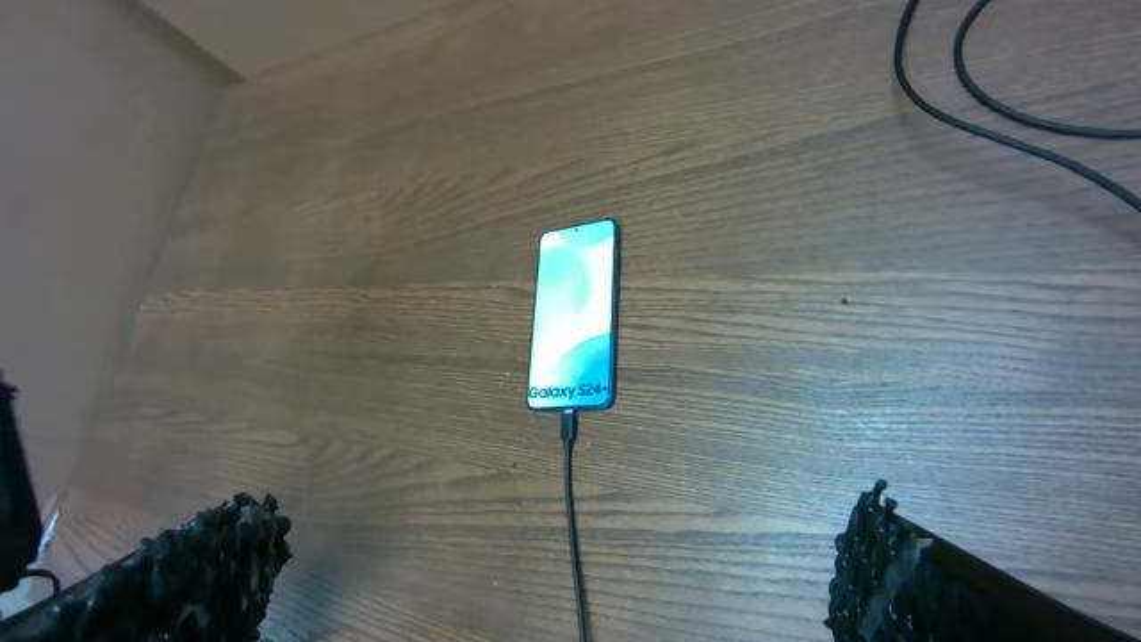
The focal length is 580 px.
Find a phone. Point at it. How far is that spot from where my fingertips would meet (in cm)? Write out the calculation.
Where the fingertips would meet: at (564, 531), depth ≈ 9.5 cm
Phone: at (576, 273), depth ≈ 48.4 cm
Forward = object depth − fingertip depth = 48.4 − 9.5 = 38.9 cm
Right of the fingertips ≈ 1.0 cm
Down from the fingertips ≈ -7.2 cm
Total distance = √(forward² + right² + down²) = √(38.9² + 1.0² + (-7.2)²) = 39.6 cm
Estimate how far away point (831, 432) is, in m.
0.359
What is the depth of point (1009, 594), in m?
0.063
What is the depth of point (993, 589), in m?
0.064
